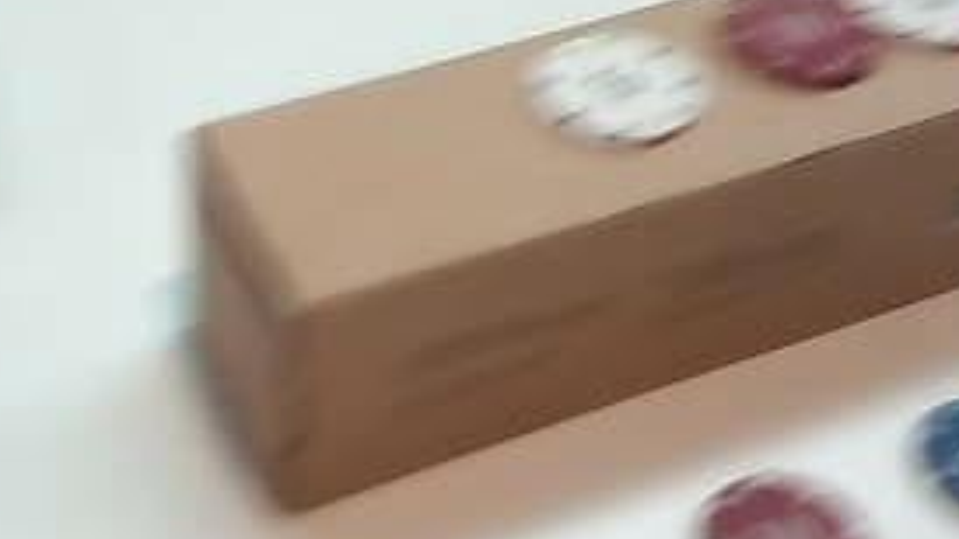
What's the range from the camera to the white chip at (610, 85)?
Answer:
The white chip at (610, 85) sits 15 inches from the camera.
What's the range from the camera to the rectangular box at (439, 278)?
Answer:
The rectangular box at (439, 278) sits 13 inches from the camera.
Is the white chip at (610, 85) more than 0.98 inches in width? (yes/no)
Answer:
yes
